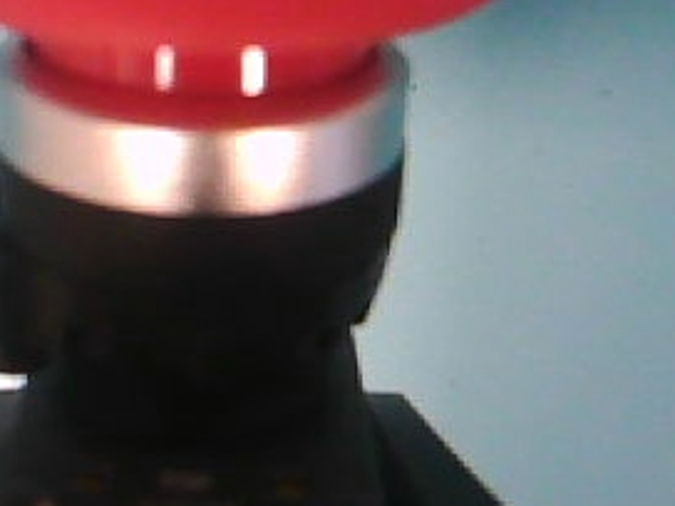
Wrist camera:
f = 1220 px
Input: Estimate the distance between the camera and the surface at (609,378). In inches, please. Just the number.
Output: 9
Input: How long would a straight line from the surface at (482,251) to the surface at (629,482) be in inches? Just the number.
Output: 2
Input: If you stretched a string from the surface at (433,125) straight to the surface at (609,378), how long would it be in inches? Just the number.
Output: 2
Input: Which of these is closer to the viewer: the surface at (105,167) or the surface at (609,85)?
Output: surface at (105,167)
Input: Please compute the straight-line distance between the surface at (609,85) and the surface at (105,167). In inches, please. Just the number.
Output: 6
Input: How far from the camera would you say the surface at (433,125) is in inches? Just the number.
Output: 8
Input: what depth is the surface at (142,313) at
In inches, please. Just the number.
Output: 3
